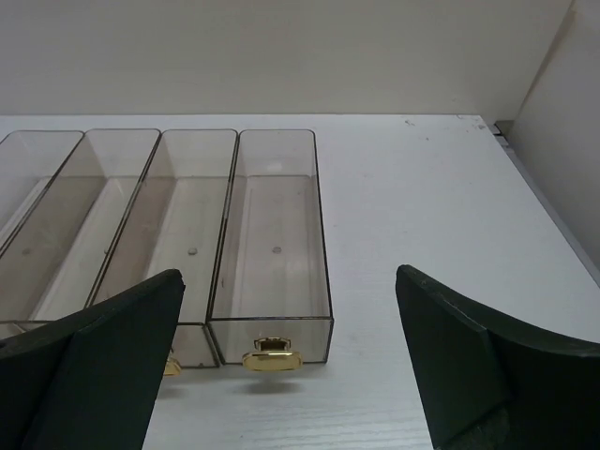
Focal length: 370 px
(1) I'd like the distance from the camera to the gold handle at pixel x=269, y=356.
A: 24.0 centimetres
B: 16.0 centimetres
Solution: A
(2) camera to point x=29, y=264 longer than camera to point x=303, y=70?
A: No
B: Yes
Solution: A
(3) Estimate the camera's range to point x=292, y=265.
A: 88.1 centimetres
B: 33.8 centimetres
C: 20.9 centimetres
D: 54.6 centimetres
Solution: B
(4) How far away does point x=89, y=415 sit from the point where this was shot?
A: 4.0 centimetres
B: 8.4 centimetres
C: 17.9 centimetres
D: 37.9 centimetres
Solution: B
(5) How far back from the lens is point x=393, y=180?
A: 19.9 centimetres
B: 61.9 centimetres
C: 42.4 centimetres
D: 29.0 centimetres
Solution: C
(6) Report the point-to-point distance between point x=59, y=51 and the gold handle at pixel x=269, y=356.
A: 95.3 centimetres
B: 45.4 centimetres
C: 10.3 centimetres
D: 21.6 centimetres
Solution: B
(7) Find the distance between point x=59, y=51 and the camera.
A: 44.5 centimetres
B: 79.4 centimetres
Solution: A
